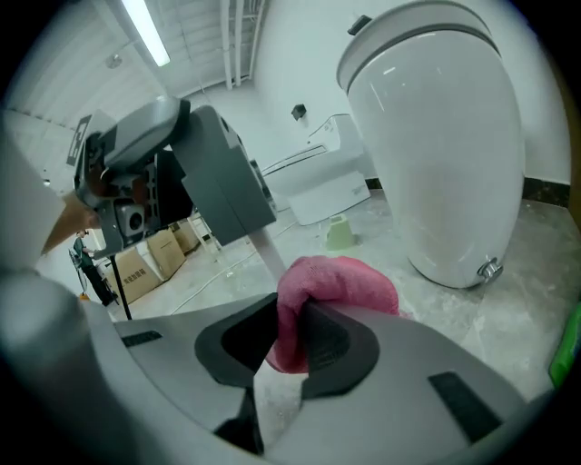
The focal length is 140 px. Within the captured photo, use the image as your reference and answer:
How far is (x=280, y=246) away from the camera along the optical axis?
2.608 feet

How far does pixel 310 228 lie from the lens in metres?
0.851

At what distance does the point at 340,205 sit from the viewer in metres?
0.881

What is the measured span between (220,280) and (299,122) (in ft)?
6.236

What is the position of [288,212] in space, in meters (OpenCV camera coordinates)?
(-0.018, -0.220, 1.579)

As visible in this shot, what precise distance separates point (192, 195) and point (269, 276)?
52.6 cm

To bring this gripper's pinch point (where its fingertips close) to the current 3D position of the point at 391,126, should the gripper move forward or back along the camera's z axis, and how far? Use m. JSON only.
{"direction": "forward", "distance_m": 0.036}

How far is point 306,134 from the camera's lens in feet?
4.918

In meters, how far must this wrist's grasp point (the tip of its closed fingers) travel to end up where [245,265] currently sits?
0.699

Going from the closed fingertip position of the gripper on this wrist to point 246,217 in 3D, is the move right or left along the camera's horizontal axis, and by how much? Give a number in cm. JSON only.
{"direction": "left", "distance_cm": 2.3}

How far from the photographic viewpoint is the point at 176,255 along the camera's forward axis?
135.6cm

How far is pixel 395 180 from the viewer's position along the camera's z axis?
20.3 cm

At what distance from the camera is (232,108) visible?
192.4 cm

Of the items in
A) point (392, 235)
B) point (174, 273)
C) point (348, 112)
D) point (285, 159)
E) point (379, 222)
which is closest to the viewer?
point (392, 235)

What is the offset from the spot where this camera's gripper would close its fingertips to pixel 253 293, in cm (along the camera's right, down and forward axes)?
(-13.2, 18.9, 38.6)

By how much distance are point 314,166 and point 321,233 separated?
39.1 centimetres

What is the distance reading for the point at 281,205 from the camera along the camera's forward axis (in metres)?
1.800

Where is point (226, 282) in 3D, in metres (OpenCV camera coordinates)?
(-0.324, 0.266, 0.642)

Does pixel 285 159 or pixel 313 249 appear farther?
pixel 285 159

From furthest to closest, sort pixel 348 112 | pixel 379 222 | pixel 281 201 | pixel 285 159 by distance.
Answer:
pixel 281 201, pixel 348 112, pixel 285 159, pixel 379 222

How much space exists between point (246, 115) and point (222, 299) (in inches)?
113.26

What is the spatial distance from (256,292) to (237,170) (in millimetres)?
502

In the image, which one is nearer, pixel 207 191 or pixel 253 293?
pixel 207 191

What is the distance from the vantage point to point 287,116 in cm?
161.4

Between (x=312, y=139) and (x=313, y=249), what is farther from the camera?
(x=312, y=139)

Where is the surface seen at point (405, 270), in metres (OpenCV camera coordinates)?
(0.314, 0.107, 0.301)

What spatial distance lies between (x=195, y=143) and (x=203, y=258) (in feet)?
4.804
